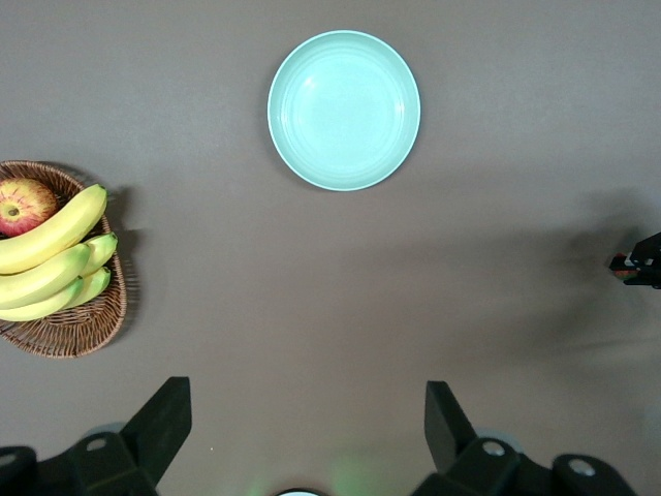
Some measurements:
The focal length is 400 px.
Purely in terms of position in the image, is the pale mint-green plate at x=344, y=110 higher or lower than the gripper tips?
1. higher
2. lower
1
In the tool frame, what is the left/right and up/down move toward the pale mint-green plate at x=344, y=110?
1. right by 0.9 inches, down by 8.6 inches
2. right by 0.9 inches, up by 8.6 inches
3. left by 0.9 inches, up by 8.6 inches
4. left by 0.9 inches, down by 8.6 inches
2
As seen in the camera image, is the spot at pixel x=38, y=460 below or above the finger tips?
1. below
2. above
1
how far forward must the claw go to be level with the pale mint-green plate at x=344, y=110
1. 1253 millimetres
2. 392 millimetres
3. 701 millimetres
2
